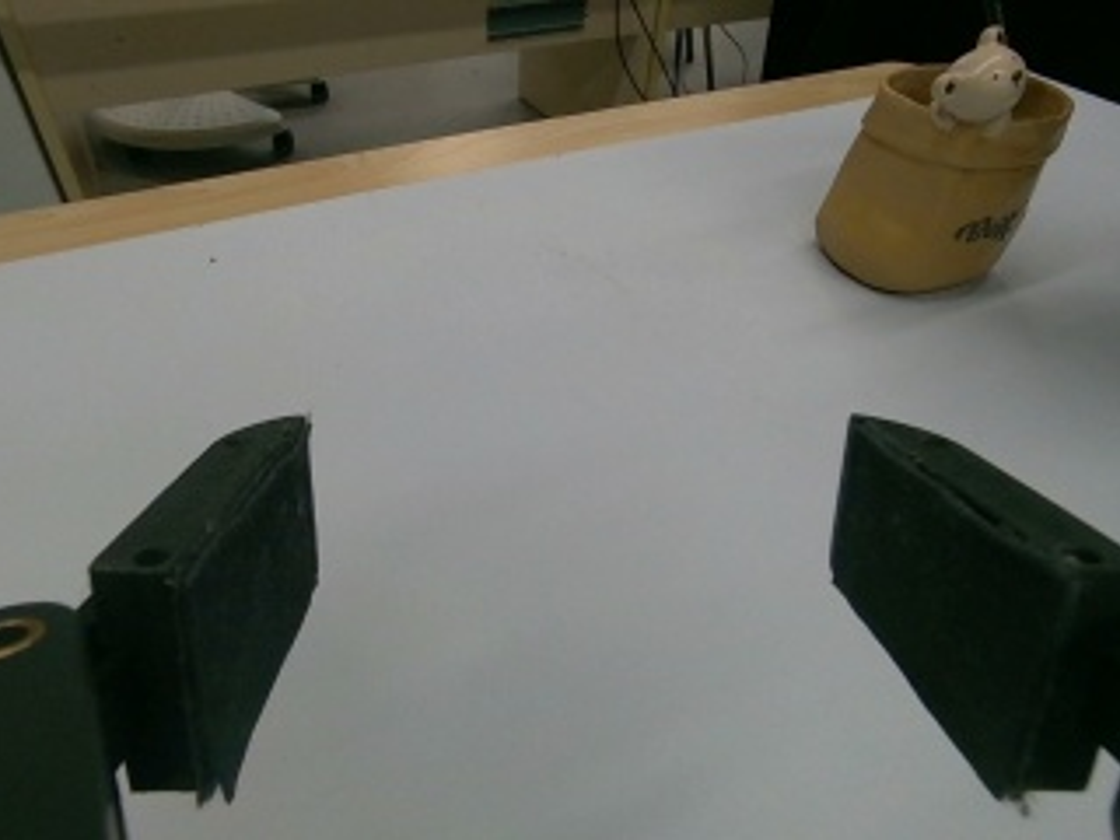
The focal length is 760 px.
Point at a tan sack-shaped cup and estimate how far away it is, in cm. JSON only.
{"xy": [922, 211], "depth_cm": 31.3}
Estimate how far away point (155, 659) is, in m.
0.065
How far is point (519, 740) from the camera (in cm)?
19.0
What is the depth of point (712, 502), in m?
0.249
